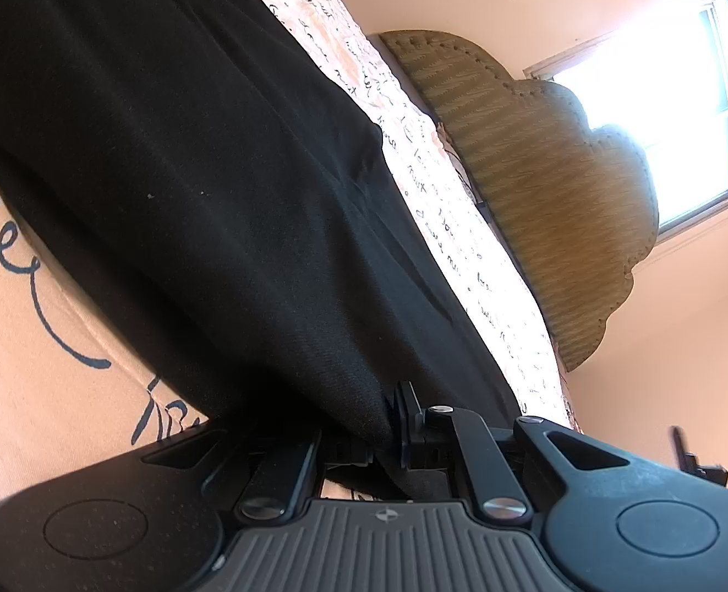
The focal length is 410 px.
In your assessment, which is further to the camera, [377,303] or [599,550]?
[377,303]

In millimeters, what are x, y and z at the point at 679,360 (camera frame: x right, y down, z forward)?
(1938, 418, 1944)

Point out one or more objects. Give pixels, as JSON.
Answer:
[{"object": "black pants", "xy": [181, 155]}, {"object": "bright window", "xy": [665, 106]}, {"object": "pale sheet", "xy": [22, 364]}]

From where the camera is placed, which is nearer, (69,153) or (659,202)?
(69,153)

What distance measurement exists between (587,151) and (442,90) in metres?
0.667

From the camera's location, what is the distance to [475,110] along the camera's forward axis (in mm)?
1370

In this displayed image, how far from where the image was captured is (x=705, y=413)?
64.46 inches

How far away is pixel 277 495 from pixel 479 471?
0.122ft

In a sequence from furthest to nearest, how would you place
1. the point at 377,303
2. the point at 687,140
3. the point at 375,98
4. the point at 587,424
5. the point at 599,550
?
1. the point at 587,424
2. the point at 687,140
3. the point at 375,98
4. the point at 377,303
5. the point at 599,550

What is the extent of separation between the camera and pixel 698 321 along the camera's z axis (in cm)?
197.6

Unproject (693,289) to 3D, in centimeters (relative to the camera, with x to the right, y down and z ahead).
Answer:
(204.0, -2.4, 192.8)

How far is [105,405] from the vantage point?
81 mm

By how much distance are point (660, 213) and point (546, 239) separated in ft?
2.384

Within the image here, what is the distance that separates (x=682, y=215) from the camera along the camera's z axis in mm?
1678

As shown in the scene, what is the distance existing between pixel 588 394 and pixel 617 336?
417mm

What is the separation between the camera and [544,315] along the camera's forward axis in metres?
2.111

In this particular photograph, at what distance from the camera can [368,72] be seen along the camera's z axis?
1.559 feet

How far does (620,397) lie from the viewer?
6.895 ft
